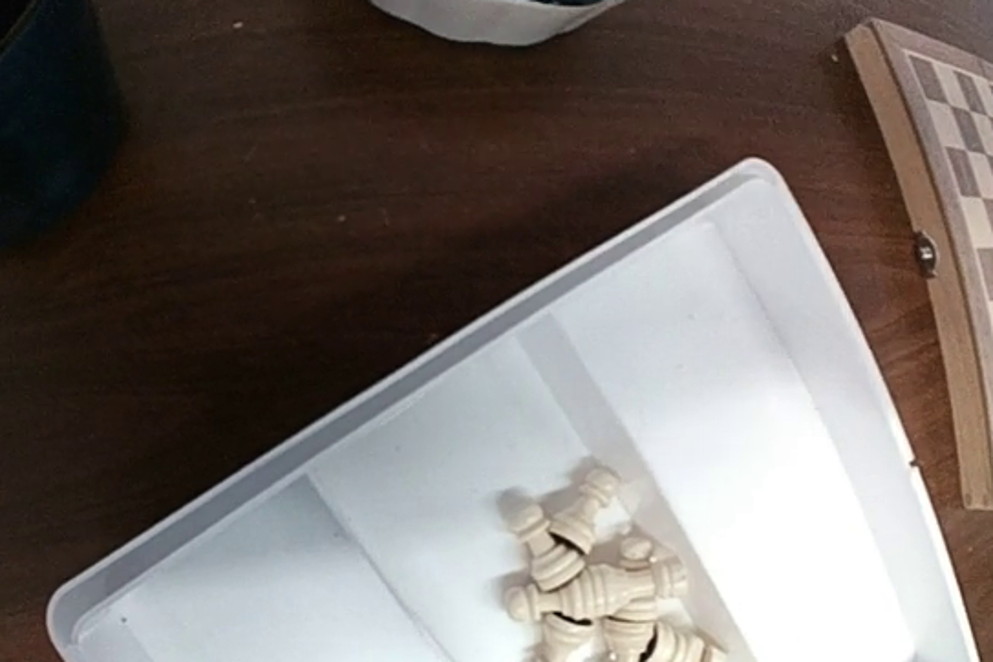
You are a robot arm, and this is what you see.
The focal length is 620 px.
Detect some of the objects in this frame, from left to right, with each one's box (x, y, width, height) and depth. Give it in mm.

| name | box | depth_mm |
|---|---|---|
| white chess piece | [505, 560, 175, 62] | 187 |
| white chess piece | [508, 503, 77, 88] | 189 |
| white chess piece | [550, 468, 70, 86] | 190 |

